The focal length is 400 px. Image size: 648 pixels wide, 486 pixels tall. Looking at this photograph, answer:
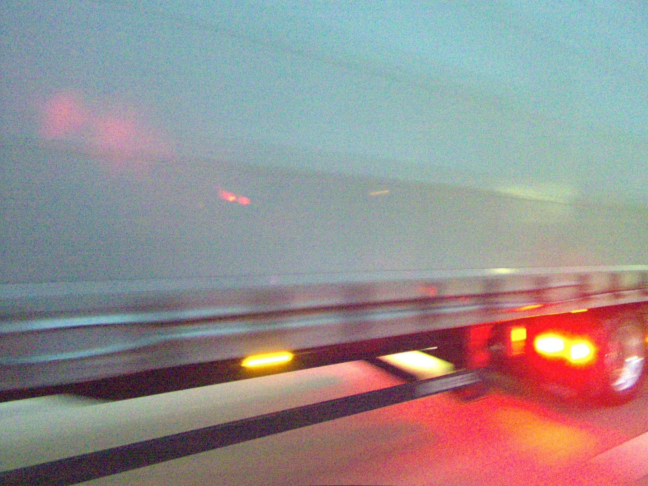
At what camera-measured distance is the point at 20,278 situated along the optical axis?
1527 millimetres

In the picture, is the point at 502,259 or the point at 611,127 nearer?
the point at 502,259

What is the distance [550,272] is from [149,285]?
111 inches

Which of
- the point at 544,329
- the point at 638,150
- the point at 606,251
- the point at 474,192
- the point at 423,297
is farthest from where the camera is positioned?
the point at 638,150

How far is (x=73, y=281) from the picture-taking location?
1591mm

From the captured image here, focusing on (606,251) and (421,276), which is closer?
(421,276)

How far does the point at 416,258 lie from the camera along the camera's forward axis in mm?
2425

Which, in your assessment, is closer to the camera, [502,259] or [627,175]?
[502,259]

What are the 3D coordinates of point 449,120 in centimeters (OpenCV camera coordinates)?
(82, -76, 255)

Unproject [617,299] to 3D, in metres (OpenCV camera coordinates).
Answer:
(2.73, 0.51, 3.52)

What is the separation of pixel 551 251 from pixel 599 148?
1.10 m

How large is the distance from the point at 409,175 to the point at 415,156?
0.12 meters

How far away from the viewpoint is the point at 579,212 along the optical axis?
3.21 meters

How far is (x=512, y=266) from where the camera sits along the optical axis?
2.83m

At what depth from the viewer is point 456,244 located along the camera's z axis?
2.59 metres

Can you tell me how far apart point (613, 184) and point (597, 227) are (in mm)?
463

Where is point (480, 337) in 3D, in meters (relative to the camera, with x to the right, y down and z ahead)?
(1.15, 0.66, 2.85)

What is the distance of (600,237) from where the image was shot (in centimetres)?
334

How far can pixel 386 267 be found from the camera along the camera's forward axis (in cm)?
235

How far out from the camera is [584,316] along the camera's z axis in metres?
3.73

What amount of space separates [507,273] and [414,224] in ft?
3.02

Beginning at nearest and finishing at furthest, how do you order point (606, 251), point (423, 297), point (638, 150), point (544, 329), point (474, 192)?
point (423, 297) → point (474, 192) → point (544, 329) → point (606, 251) → point (638, 150)

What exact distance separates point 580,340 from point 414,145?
256cm
